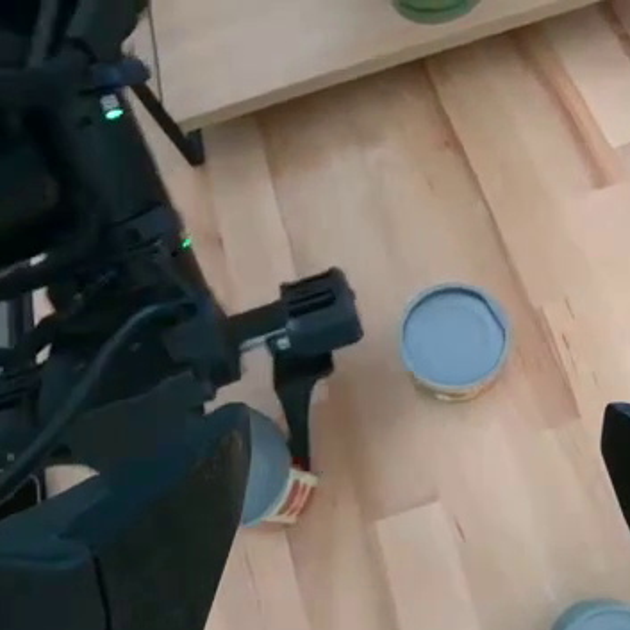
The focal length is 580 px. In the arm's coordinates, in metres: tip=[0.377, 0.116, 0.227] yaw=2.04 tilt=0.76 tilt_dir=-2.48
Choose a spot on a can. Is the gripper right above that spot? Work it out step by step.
Can: at (454, 322)
Going straight down, the gripper lands at: (473, 514)
Error right in the image: about -0.005 m
Error up in the image: about 0.105 m
Image right, in the arm's axes = (cos(yaw), sin(yaw)) = (cos(2.04), sin(2.04)) = (-0.452, 0.892)
Image up, in the arm's axes = (-sin(yaw), cos(yaw)) = (-0.892, -0.452)
Move = error right * image right + error up * image up = -0.005 * (-0.452, 0.892) + 0.105 * (-0.892, -0.452) = (-0.091, -0.052) m
New position = tip + move = (0.377, 0.116) + (-0.091, -0.052) = (0.286, 0.064) m
Distance to move = sqrt((-0.091)^2 + (-0.052)^2) = 0.105 m
Lined up (within 0.02 m)? 0.105 >= 0.02, so no
